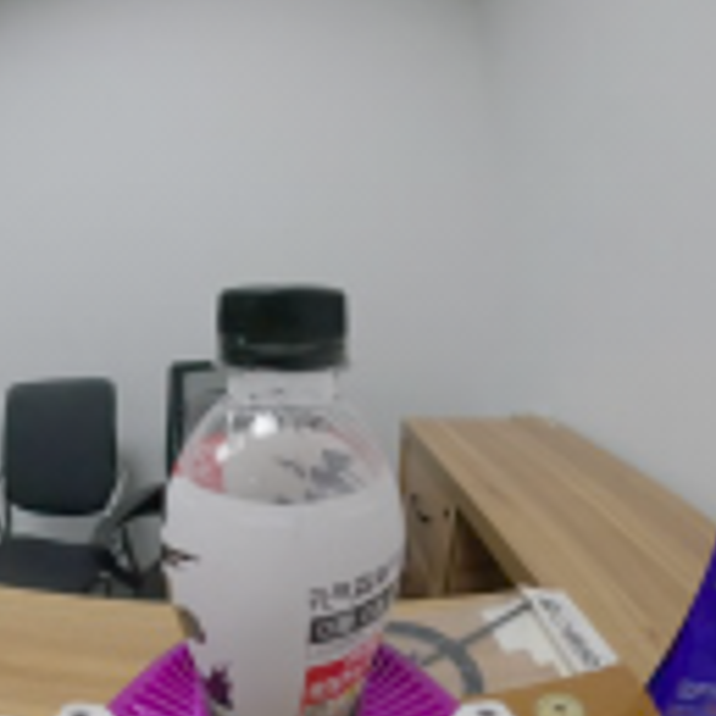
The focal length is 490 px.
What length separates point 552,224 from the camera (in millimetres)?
1299

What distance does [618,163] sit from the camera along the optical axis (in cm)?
96.0

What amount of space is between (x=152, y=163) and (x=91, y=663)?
1442mm

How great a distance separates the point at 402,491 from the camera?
1.188 meters

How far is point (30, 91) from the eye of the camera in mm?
1238

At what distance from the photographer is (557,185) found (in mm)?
1249

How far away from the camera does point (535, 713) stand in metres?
0.220

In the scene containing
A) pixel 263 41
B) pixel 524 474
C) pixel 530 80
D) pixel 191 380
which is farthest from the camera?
pixel 263 41

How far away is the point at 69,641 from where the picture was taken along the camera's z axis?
0.336 metres

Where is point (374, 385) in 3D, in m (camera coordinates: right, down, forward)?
(0.054, 0.086, 1.556)

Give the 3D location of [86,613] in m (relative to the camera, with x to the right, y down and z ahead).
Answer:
(-0.271, 0.251, 0.383)

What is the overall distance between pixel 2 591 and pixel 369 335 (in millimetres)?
1268

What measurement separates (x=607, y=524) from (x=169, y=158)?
1497 mm

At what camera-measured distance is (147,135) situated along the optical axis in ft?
4.421

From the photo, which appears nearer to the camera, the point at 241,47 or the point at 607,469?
the point at 607,469

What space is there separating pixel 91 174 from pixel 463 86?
128.1 centimetres

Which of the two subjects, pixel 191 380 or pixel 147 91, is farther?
pixel 147 91

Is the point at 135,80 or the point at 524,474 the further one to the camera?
the point at 135,80

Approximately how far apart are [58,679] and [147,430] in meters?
1.245

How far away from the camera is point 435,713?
0.088 meters

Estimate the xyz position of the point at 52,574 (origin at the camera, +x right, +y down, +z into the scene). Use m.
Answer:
(-0.748, 0.513, 0.937)

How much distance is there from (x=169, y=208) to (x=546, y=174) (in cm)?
114.3

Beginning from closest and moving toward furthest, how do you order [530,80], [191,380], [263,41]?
1. [191,380]
2. [530,80]
3. [263,41]
